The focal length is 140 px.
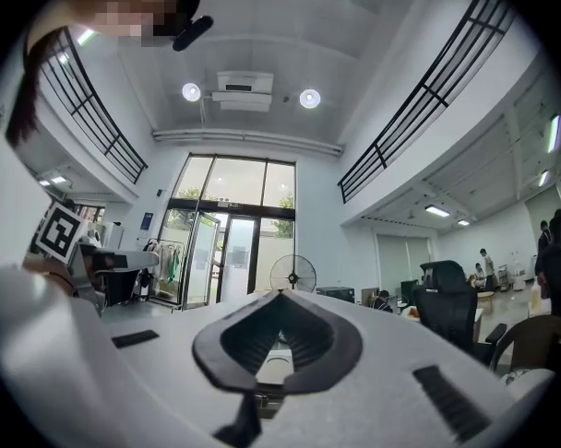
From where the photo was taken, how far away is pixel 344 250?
3.257 m

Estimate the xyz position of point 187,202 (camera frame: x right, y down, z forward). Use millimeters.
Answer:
(-2540, -587, 3356)

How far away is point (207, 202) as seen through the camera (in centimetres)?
343.1

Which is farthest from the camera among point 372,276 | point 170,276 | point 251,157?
point 251,157

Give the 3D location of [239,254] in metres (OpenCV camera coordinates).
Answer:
(-0.984, 0.745, 3.214)

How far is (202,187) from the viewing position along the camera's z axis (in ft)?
11.757

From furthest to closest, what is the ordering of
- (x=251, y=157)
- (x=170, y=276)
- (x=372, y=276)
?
(x=251, y=157), (x=372, y=276), (x=170, y=276)

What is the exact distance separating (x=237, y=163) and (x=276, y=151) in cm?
128.6

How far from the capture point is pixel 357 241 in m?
3.394

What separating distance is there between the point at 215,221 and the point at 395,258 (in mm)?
5390

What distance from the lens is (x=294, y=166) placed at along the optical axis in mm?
4317

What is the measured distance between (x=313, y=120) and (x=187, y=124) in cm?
454.0

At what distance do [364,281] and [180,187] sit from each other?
573.2 cm

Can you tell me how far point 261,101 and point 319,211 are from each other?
3388 mm

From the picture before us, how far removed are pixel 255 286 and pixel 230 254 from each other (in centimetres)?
94.6

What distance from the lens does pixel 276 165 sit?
4273 millimetres

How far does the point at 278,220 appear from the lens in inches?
145.07

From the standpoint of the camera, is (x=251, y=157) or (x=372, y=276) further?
(x=251, y=157)

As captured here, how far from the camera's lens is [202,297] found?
2784mm

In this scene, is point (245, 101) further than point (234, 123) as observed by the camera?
No

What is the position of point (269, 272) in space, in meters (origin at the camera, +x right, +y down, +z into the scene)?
(-0.251, 1.157, 3.204)

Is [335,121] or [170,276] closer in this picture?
[170,276]

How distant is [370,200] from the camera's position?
2487mm
